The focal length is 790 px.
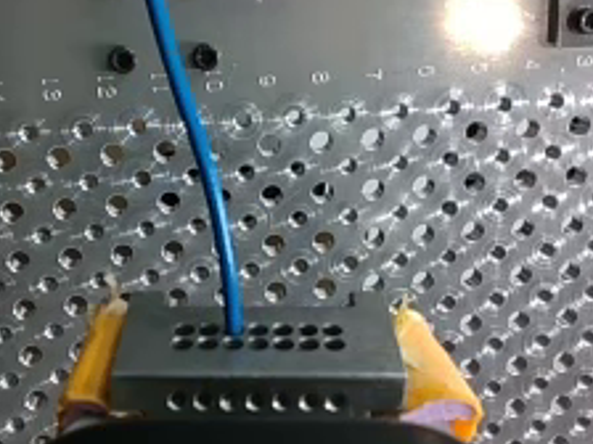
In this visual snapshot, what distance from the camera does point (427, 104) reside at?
0.308 m

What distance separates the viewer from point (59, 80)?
0.288 m

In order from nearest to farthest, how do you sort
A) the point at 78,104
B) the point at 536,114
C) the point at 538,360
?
1. the point at 78,104
2. the point at 536,114
3. the point at 538,360

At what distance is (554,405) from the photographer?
0.352m

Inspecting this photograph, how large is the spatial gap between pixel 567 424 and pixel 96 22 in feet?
0.845

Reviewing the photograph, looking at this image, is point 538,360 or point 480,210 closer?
point 480,210

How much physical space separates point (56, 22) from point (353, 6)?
0.108 metres

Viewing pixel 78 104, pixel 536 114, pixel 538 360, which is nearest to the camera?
pixel 78 104

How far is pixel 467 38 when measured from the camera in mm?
303

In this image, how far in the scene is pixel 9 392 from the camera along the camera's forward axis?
31.9 cm

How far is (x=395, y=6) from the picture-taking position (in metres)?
0.296

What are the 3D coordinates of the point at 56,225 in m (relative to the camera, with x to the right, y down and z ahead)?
(-0.092, 0.002, 0.303)

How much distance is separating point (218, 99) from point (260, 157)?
2.8cm

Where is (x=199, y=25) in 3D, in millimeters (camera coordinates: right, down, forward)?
(-35, -72, 289)

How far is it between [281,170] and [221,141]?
0.026 meters

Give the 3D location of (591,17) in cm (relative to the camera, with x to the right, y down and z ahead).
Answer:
(10.8, -7.5, 30.2)

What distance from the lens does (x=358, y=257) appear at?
1.056 feet

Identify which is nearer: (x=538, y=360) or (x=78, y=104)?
(x=78, y=104)

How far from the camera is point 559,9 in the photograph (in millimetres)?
300

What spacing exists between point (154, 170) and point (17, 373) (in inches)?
4.01

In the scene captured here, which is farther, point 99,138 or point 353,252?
point 353,252

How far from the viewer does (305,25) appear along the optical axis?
0.294 meters

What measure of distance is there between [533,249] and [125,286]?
16.5cm
